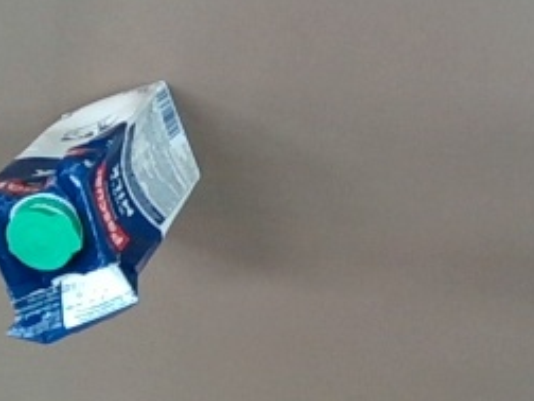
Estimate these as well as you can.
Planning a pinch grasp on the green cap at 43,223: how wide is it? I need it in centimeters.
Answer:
Approximately 3.2 cm
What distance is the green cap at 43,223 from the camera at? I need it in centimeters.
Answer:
Approximately 35.6 cm
